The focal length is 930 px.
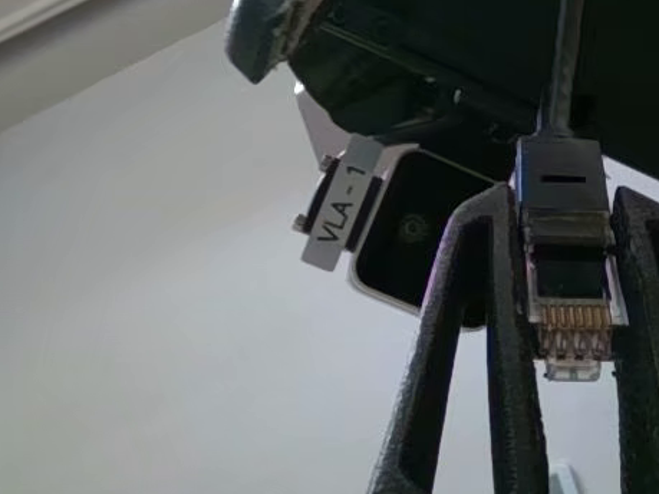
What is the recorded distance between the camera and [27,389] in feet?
8.077

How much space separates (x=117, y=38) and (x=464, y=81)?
2810 millimetres

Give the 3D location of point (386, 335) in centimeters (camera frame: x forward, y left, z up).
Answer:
(206.0, -13.4, -19.7)

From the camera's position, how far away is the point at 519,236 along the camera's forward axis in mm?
122

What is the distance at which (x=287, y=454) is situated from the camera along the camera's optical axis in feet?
6.639

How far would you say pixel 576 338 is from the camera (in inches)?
4.30

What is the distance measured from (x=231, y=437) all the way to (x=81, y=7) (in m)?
1.398

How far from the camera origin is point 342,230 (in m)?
0.269

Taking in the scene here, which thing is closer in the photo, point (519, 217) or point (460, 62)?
point (519, 217)

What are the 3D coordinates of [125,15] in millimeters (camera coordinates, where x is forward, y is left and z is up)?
(2841, 579, 678)

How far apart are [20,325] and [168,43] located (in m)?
0.941

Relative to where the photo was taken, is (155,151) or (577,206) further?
(155,151)

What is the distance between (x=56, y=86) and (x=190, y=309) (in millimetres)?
1019

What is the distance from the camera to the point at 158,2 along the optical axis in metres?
2.821

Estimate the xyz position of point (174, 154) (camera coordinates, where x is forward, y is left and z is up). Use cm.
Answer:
(266.5, 41.3, 25.5)

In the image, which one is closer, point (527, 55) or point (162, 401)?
point (527, 55)

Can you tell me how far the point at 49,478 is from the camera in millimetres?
2287

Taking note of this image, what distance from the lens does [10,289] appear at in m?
2.690

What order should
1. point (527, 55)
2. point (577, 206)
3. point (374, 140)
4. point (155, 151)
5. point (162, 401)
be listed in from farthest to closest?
point (155, 151) > point (162, 401) > point (374, 140) > point (527, 55) > point (577, 206)

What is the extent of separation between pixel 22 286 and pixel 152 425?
0.678m

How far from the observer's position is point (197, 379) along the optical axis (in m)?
2.232

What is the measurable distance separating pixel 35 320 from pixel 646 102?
251.0 cm

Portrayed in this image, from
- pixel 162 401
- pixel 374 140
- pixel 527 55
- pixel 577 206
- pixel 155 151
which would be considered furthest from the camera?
pixel 155 151
